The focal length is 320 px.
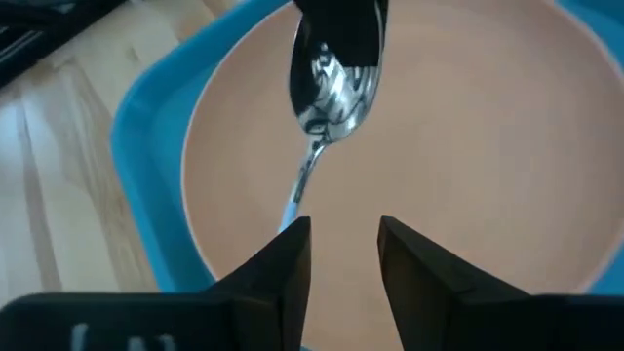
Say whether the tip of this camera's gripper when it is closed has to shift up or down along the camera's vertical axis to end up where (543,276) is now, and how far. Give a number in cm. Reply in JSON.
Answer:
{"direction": "down", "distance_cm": 2.5}

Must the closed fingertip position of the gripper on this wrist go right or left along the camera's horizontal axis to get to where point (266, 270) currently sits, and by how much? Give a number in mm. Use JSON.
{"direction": "left", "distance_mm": 21}

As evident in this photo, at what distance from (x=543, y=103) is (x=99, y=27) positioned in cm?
37.3

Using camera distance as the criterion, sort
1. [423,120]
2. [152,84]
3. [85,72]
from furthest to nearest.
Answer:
[85,72]
[152,84]
[423,120]

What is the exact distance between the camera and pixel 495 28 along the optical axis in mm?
191

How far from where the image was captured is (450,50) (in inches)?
7.83

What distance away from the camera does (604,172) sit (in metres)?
0.145

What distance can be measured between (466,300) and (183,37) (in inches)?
11.48

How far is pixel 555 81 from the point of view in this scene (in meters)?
0.169

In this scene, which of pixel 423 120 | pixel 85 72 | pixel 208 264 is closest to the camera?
pixel 208 264

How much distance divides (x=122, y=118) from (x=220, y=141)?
0.080 m

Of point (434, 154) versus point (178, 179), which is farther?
point (178, 179)

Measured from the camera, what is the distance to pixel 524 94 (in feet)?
0.576

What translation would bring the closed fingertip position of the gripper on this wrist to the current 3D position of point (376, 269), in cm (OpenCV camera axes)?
(2.1, 2.7, 5.4)

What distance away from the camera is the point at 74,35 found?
0.312m

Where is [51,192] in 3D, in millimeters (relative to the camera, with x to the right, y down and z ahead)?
(-201, 10, 242)

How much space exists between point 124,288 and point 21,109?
217 millimetres

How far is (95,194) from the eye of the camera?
0.759 feet

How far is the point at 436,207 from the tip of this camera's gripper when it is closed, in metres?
0.080

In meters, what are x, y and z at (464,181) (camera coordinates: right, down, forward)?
(0.079, 0.001, 0.170)

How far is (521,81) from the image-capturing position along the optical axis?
17.8 centimetres

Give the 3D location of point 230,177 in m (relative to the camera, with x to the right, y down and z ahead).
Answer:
(-0.051, -0.001, 0.193)

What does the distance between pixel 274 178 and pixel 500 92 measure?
0.459ft

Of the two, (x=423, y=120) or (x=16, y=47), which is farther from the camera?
(x=16, y=47)

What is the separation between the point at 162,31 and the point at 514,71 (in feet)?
0.908

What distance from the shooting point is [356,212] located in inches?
6.98
